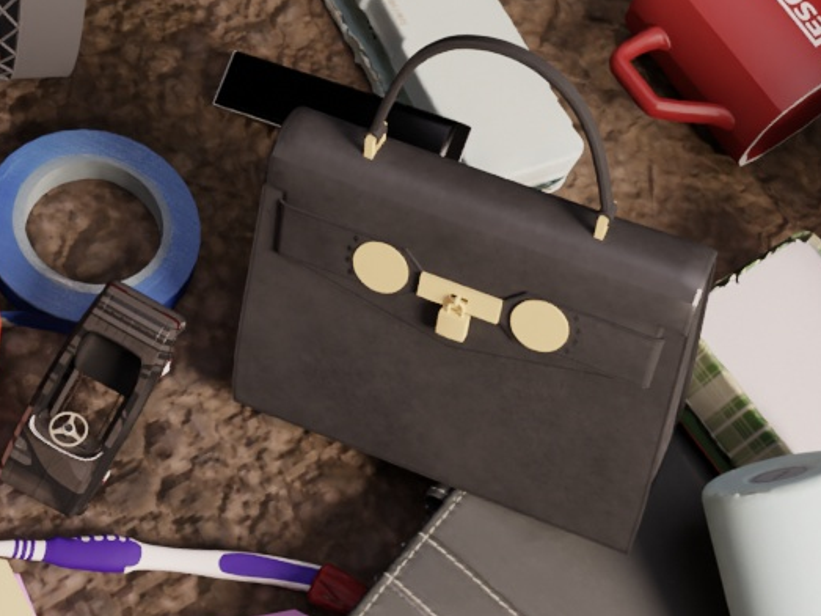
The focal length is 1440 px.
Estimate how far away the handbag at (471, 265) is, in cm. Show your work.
Edge pixels: (264, 183), (697, 347)
True size across the view: about 17.4 cm
Size in pixels = sqrt((697 - 264)^2 + (347 - 183)^2) = 463 px
Depth = focal length * true size / size in pixels = 1440 * 17.4 / 463 = 54.1 cm
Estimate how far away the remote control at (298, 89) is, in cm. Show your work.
Edge pixels: (221, 78), (462, 155)
True size across the view: about 11.6 cm
Size in pixels = sqrt((462 - 221)^2 + (155 - 78)^2) = 253 px
Depth = focal length * true size / size in pixels = 1440 * 11.6 / 253 = 66.0 cm
